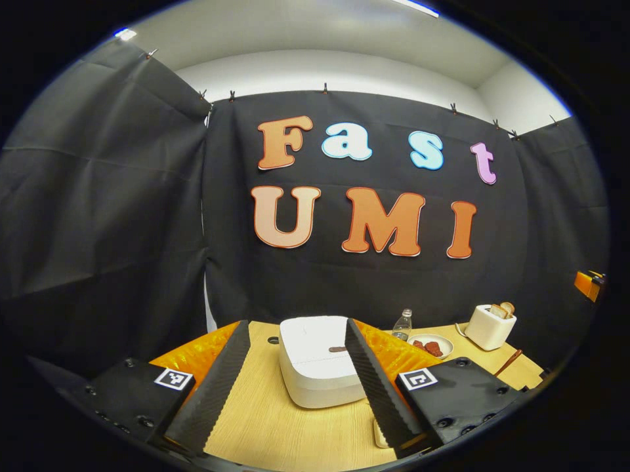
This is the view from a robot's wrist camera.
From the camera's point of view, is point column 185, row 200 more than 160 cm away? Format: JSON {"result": false}
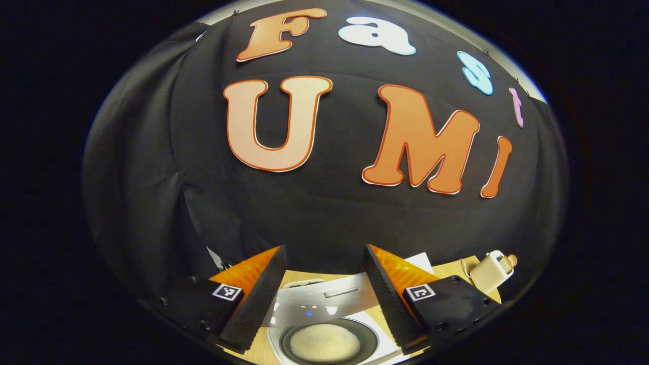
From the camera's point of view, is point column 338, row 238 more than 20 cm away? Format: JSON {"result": true}
